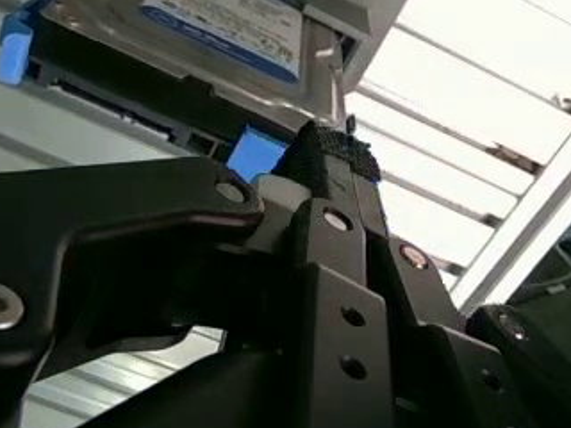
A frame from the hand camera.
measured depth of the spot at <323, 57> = 28cm
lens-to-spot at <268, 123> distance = 22cm
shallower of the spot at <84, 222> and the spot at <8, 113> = the spot at <84, 222>
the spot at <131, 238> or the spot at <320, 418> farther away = the spot at <131, 238>
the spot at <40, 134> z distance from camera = 40cm
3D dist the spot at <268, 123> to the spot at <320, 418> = 15cm
